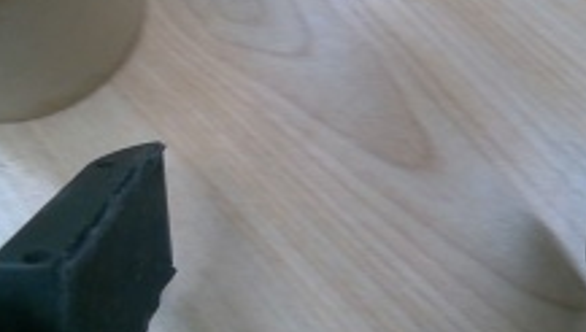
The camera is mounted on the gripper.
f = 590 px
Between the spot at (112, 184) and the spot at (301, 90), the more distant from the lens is the spot at (301, 90).
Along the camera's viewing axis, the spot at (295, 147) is 120 millimeters out.
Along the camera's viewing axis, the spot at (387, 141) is 118 millimeters out.
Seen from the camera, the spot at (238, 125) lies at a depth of 123 millimeters.
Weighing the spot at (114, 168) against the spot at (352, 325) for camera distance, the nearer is the spot at (114, 168).
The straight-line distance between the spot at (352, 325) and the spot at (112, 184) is 51 millimeters.
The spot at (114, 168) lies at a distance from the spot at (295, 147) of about 45 millimeters.
